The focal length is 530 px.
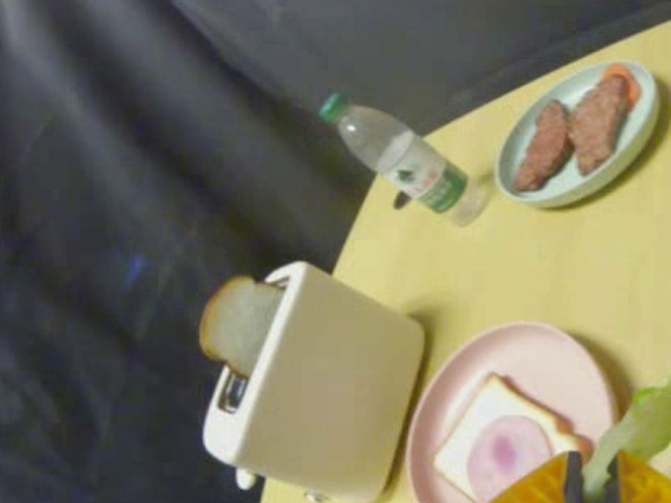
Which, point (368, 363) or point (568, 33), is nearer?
point (368, 363)

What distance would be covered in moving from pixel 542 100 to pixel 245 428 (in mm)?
536

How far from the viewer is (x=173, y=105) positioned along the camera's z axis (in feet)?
3.288

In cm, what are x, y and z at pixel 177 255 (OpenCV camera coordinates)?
(-31.6, 0.9, 101.2)

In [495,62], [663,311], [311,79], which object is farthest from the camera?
[311,79]

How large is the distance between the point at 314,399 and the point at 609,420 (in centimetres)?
26.5

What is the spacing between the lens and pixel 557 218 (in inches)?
19.62

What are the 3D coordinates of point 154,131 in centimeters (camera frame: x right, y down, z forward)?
(-38.4, -25.0, 100.0)

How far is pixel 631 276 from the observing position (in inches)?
14.83

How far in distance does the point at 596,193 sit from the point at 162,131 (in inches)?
32.94

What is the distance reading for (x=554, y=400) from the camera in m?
0.365

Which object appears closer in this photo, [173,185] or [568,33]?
[568,33]

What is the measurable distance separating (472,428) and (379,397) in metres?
0.123

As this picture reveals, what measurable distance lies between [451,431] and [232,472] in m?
0.740

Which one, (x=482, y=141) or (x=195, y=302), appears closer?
(x=482, y=141)

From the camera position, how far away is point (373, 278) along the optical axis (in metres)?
0.756

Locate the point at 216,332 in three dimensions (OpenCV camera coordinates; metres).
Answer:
(-0.117, 0.081, 0.493)

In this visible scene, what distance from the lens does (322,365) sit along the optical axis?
488 millimetres

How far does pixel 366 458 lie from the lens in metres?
0.482

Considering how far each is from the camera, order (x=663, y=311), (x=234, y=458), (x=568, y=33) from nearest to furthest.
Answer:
(x=663, y=311) → (x=234, y=458) → (x=568, y=33)

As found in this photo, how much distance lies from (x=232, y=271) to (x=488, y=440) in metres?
0.754

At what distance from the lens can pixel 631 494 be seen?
9.8 cm

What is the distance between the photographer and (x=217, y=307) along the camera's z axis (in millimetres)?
498
